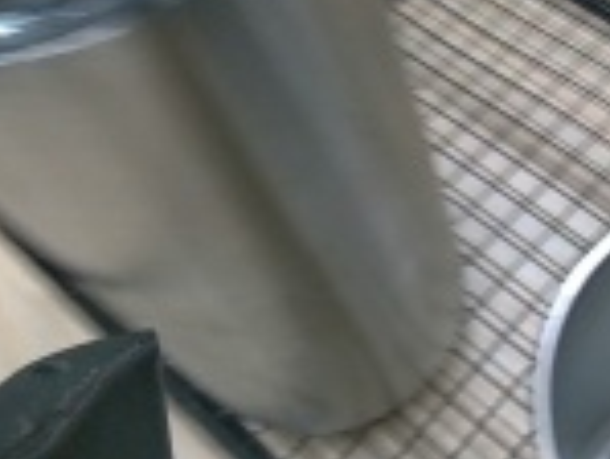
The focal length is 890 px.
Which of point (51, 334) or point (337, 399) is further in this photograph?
point (51, 334)

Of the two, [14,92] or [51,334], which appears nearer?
[14,92]

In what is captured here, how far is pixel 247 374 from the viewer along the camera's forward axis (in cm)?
21.7

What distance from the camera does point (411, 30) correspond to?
0.347m

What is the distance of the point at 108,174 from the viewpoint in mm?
146

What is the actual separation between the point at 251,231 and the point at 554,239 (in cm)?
14.9

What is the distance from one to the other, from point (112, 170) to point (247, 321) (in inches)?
2.19

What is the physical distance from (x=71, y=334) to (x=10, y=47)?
0.661ft

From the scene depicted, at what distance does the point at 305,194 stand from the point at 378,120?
0.021 metres

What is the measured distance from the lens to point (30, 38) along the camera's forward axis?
12.4cm

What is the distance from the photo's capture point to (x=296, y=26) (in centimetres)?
13.9

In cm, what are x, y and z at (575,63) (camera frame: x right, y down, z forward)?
(9.8, -6.1, 31.7)

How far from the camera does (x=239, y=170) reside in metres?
0.151

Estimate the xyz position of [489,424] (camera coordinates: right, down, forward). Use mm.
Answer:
(54, 57, 256)

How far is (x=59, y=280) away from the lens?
19.7 cm

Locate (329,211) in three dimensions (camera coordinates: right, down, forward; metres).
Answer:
(0.005, -0.003, 0.170)

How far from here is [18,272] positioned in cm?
33.3

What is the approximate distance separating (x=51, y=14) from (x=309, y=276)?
7.5 cm

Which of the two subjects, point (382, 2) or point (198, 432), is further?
point (198, 432)

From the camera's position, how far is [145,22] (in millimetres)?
124

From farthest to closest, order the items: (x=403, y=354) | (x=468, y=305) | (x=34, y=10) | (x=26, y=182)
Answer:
1. (x=468, y=305)
2. (x=403, y=354)
3. (x=26, y=182)
4. (x=34, y=10)

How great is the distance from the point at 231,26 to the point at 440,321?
129 mm

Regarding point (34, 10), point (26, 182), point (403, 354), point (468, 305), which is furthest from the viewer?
point (468, 305)
